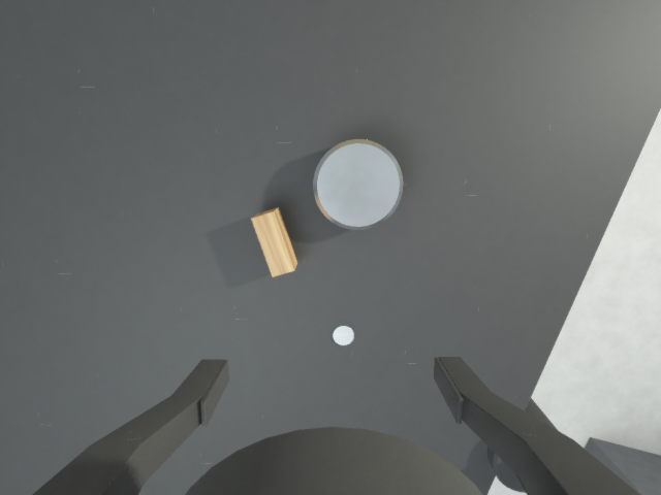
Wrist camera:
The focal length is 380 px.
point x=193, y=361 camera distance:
17.1 inches
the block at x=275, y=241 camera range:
14.5 inches
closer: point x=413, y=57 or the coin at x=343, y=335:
point x=413, y=57
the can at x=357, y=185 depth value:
13.9 inches
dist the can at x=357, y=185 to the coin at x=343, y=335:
6.8 inches
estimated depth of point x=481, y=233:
15.6 inches
